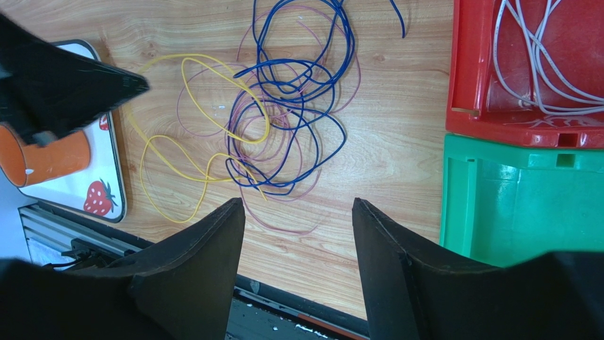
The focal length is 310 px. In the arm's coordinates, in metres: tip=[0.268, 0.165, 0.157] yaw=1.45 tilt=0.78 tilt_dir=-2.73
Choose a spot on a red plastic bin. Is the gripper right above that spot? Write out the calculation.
Red plastic bin: at (565, 132)
Where the gripper would land: (370, 154)
Gap right in the image ≈ 0.114 m
Gap up in the image ≈ 0.033 m
Image right, in the arm's axes = (cos(yaw), sin(yaw)) = (cos(1.45), sin(1.45)) = (0.121, 0.993)
Image up, in the arm's axes = (-sin(yaw), cos(yaw)) = (-0.993, 0.121)
Move = gap right · image right + gap up · image up = 0.114 · (0.121, 0.993) + 0.033 · (-0.993, 0.121) = (-0.019, 0.117) m
New position = tip + move = (0.268, 0.165) + (-0.019, 0.117) = (0.249, 0.282) m
Distance to move = √((-0.019)² + 0.117²) = 0.119 m
Lined up (within 0.02 m)? 0.119 ≥ 0.02, so no
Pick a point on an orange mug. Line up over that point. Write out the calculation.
Orange mug: at (32, 164)
Where the gripper would land: (370, 154)
Gap right in the image ≈ -0.436 m
Gap up in the image ≈ -0.032 m
Image right, in the arm's axes = (cos(yaw), sin(yaw)) = (cos(1.45), sin(1.45)) = (0.121, 0.993)
Image up, in the arm's axes = (-sin(yaw), cos(yaw)) = (-0.993, 0.121)
Move = gap right · image right + gap up · image up = -0.436 · (0.121, 0.993) + (-0.032) · (-0.993, 0.121) = (-0.021, -0.437) m
New position = tip + move = (0.268, 0.165) + (-0.021, -0.437) = (0.247, -0.272) m
Distance to move = √((-0.021)² + (-0.437)²) = 0.438 m
Lined up to begin with (within 0.02 m)? 0.438 ≥ 0.02, so no
